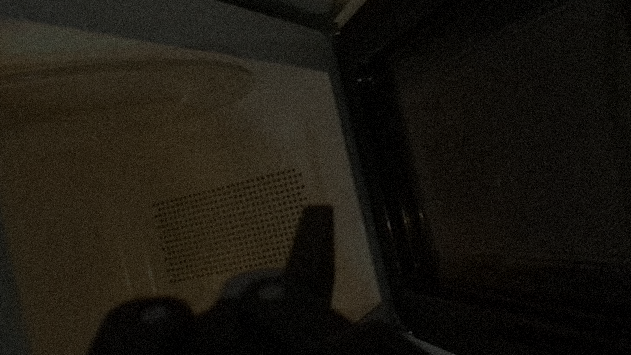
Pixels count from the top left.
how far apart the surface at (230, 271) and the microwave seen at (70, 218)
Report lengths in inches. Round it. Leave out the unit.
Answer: 6
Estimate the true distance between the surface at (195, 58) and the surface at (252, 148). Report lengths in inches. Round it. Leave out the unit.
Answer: 8
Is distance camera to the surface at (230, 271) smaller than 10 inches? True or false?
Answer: False.
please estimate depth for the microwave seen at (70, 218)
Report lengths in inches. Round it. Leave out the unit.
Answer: 23
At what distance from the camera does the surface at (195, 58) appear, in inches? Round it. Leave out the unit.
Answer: 13
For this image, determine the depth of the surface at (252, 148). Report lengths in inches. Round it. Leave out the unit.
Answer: 21
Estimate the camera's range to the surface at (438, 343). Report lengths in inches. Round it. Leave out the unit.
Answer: 19
